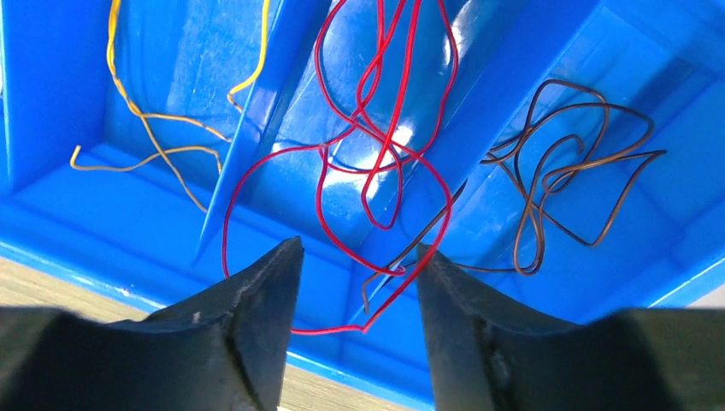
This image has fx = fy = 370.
The Euclidean distance from the gripper fingertips to the blue plastic bin at [107, 229] is 4.6 inches.
